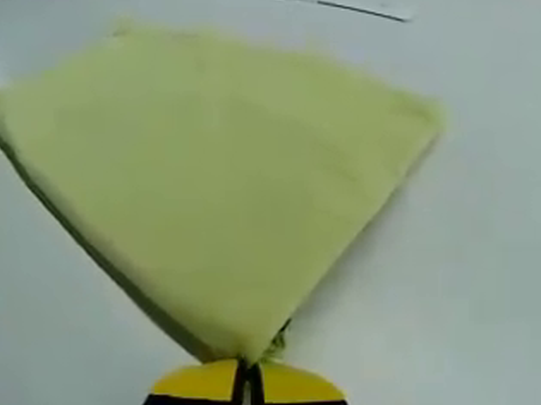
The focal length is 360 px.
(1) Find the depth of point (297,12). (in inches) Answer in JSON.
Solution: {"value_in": 15.2}
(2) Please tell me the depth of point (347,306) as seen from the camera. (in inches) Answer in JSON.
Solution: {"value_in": 5.6}
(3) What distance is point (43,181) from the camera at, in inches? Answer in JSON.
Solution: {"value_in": 7.9}
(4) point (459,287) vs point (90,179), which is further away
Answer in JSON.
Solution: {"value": "point (90,179)"}
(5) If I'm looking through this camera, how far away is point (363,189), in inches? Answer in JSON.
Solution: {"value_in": 6.8}
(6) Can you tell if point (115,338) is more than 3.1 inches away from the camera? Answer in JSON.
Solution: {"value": true}
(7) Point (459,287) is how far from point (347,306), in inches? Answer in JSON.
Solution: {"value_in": 2.1}
